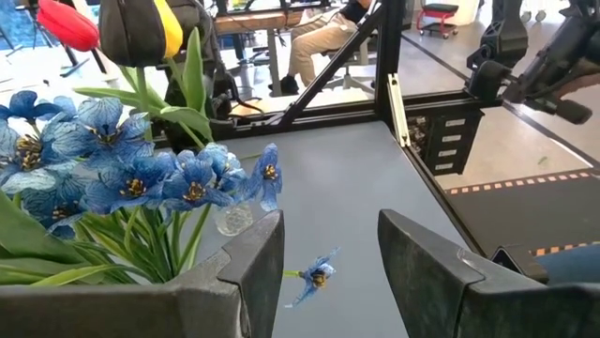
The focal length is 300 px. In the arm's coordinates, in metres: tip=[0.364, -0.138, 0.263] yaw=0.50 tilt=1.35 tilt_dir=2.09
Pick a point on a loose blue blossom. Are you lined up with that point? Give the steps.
Loose blue blossom: pixel (319, 277)
Where the gripper would land if lowered vertically: (330, 279)
Error right in the image ~ -0.005 m
Error up in the image ~ 0.002 m
Image right, in the arm's axes = (cos(yaw), sin(yaw)) = (cos(0.50), sin(0.50)) = (0.878, 0.479)
Image up, in the arm's axes = (-sin(yaw), cos(yaw)) = (-0.479, 0.878)
Move = error right * image right + error up * image up = -0.005 * (0.878, 0.479) + 0.002 * (-0.479, 0.878) = (-0.005, -0.001) m
Goal = tip + move = (0.364, -0.138) + (-0.005, -0.001) = (0.359, -0.139) m
Distance to move = sqrt((-0.005)**2 + (-0.001)**2) = 0.005 m
Lined up (within 0.02 m)? 0.005 < 0.02, so yes
